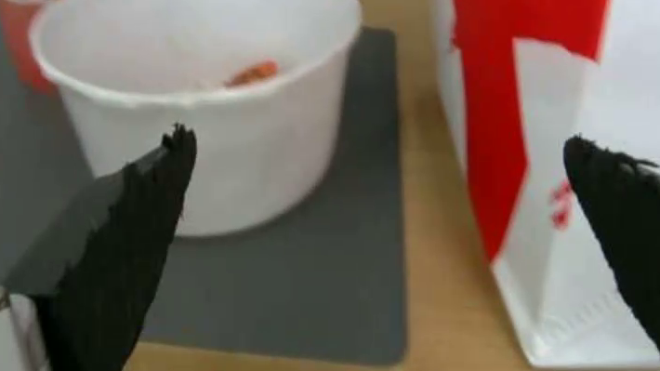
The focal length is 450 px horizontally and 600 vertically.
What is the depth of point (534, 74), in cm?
21.2
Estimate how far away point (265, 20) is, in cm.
44.0
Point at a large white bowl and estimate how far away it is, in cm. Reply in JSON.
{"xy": [138, 46], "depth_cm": 40.3}
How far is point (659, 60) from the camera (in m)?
0.183
